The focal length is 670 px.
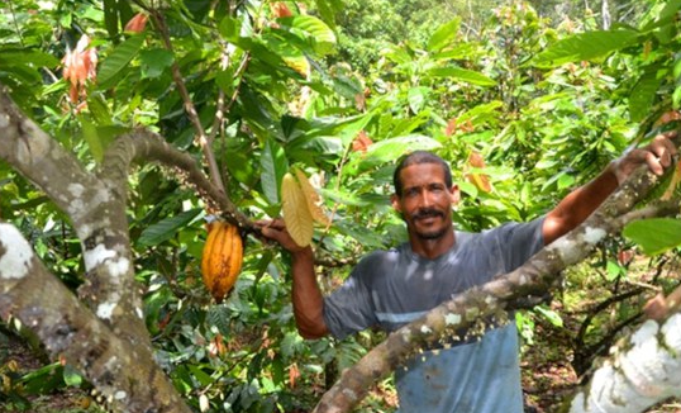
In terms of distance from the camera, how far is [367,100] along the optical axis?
324 cm

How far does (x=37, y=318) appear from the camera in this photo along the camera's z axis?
778 millimetres

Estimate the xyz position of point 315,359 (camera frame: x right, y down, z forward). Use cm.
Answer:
(-10, 64, 281)

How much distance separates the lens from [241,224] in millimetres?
1374

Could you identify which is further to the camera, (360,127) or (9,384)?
(9,384)

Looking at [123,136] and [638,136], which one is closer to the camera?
[123,136]

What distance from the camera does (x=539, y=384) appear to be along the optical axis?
421 centimetres

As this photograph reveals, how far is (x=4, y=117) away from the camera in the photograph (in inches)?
33.9

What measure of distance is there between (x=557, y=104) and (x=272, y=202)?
227 cm

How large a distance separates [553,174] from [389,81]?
1.69 m

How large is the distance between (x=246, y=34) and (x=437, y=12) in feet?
64.9

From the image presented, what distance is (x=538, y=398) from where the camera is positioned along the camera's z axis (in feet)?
13.2

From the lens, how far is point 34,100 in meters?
1.68

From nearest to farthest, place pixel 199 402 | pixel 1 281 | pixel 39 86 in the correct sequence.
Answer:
pixel 1 281 < pixel 39 86 < pixel 199 402

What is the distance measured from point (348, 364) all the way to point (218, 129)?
41.8 inches

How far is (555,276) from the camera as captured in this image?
1143mm

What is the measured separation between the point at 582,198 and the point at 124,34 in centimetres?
116

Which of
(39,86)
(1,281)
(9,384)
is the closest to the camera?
(1,281)

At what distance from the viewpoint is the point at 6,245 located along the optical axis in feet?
2.41

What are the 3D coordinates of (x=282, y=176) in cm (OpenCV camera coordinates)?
(-12, -6, 139)

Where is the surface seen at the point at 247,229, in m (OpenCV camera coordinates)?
(-0.19, 0.05, 1.40)

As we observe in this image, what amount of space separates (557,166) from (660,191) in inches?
69.6

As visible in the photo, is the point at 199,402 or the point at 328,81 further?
the point at 199,402
